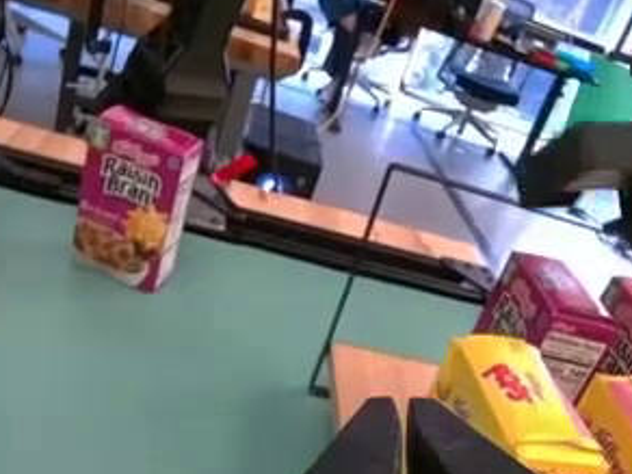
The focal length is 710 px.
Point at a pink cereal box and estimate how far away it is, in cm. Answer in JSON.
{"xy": [143, 154], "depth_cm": 50.5}
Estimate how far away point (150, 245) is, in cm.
53.5
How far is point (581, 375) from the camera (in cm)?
38.4
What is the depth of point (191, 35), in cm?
54.3
